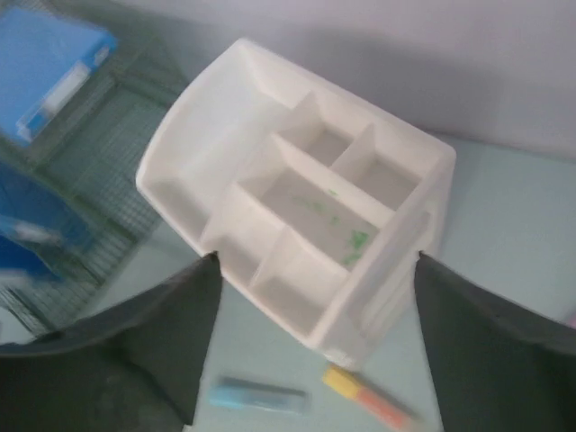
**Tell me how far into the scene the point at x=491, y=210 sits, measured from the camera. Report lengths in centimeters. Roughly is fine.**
50 centimeters

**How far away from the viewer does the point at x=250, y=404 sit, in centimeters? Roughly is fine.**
46 centimeters

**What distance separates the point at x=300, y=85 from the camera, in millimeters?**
349 millimeters

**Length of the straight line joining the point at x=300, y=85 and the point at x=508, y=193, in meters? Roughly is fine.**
0.34 meters

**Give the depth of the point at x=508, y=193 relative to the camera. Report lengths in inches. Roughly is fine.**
20 inches

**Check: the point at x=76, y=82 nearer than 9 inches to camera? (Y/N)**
N

